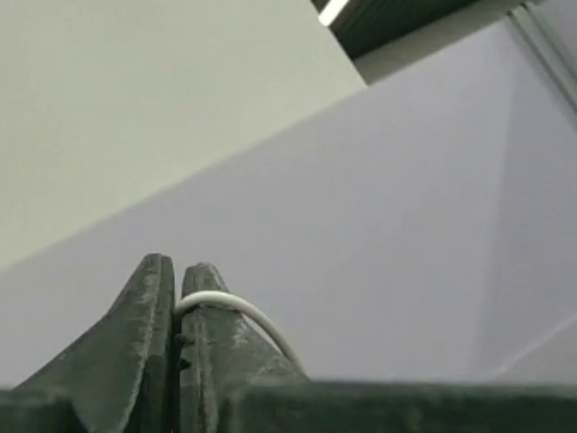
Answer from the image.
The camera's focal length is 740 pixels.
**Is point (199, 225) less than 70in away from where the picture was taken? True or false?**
true

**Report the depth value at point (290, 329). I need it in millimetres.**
roughly 810mm

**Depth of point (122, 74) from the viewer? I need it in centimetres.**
roughly 89.3cm

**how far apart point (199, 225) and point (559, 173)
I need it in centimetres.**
roughly 47.6cm

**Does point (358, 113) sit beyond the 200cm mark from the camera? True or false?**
false

